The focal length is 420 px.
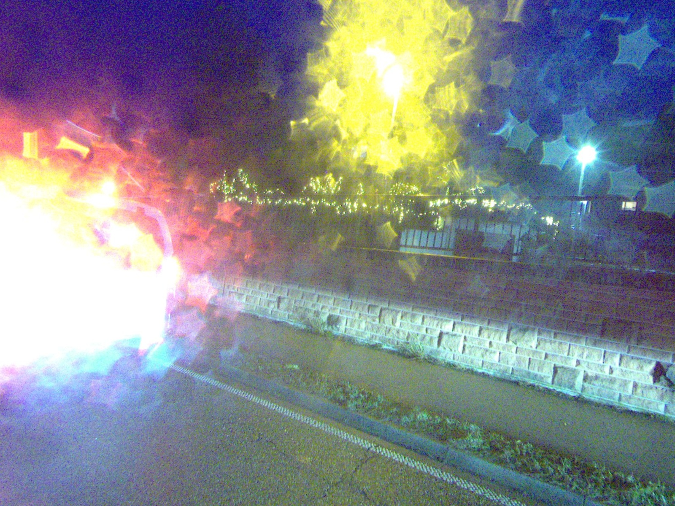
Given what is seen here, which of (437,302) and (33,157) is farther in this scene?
(437,302)

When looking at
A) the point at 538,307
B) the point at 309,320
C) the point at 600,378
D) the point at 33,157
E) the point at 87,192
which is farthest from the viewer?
the point at 309,320

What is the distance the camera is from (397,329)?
23.4ft

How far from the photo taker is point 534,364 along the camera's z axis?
591 centimetres

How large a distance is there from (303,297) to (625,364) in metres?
5.42

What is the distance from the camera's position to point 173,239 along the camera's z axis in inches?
179

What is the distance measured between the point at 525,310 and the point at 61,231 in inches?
227

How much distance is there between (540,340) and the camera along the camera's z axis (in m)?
5.91

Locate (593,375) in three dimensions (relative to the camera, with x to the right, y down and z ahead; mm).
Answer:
(3480, 1597, 5505)

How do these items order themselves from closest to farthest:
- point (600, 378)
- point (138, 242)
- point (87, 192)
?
1. point (87, 192)
2. point (138, 242)
3. point (600, 378)

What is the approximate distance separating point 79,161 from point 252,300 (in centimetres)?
563

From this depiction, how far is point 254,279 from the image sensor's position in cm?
919

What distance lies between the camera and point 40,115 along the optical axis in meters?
3.38

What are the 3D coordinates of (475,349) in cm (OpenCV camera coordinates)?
(215, 144, 637)

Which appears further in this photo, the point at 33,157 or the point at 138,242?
the point at 138,242

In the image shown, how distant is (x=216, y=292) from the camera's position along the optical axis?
32.1ft

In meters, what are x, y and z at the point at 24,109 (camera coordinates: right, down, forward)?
(-2.40, -1.05, 3.29)

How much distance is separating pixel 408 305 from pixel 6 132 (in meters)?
5.64

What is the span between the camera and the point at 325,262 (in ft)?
26.8

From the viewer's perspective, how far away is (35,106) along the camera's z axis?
348 cm

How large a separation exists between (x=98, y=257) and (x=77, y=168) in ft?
2.49

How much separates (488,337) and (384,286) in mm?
1961

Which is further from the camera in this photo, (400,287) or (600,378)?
(400,287)
